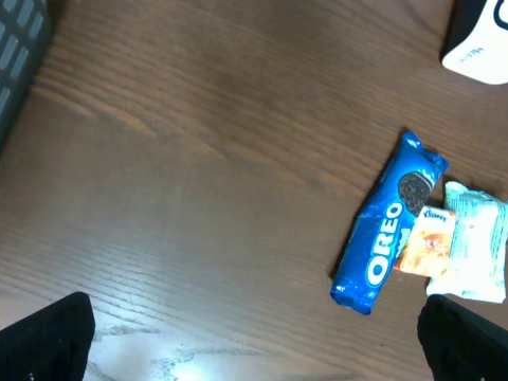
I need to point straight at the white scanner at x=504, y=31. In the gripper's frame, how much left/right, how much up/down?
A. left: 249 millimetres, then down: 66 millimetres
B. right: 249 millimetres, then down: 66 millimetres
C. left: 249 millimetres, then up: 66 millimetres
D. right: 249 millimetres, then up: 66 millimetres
D. right: 249 millimetres, then up: 66 millimetres

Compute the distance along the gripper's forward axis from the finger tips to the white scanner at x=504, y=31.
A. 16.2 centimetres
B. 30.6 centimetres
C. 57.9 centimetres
B. 30.6 centimetres

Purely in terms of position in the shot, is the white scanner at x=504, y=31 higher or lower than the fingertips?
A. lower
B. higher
B. higher

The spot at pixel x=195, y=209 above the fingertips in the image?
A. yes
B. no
A. yes

